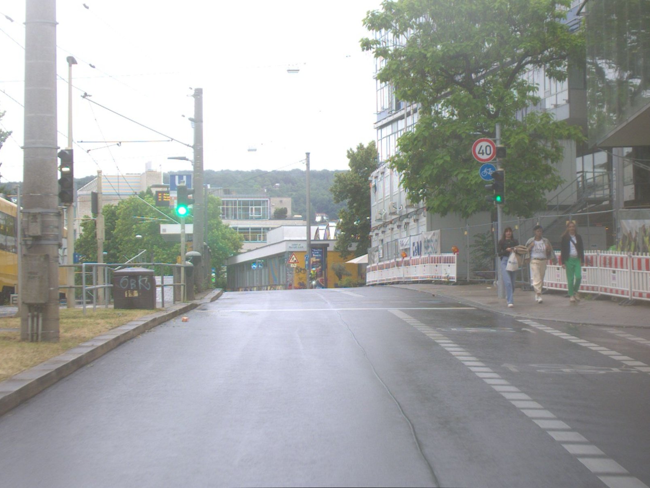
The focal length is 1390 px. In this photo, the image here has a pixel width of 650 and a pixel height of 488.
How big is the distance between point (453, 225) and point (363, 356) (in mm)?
37107

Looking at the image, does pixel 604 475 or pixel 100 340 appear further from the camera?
pixel 100 340

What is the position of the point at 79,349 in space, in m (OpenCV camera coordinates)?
(-2.88, 1.22, 16.38)

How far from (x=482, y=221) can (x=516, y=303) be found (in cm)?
2404

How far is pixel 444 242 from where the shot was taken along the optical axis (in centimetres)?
5282

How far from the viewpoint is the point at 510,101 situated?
160ft

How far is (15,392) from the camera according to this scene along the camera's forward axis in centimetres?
1188

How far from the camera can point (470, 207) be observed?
51.2 meters

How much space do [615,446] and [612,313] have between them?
16.7 metres

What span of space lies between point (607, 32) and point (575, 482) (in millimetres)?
43444

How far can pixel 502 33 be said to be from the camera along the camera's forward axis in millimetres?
47868

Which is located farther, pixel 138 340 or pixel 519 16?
pixel 519 16

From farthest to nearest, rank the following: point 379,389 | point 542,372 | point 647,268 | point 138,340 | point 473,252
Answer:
point 473,252, point 647,268, point 138,340, point 542,372, point 379,389

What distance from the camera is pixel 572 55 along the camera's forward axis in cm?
4952

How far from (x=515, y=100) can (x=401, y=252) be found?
1645cm

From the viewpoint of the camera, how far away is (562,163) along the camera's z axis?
180 ft

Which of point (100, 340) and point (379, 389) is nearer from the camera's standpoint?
point (379, 389)

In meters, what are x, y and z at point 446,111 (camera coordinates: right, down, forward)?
(4.68, -5.07, 53.44)

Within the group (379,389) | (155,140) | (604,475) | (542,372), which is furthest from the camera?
(155,140)

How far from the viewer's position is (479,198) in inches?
1921

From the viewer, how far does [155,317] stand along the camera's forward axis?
23.2 m

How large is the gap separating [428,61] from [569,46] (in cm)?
503

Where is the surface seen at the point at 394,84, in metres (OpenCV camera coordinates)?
(2.50, -5.68, 49.82)
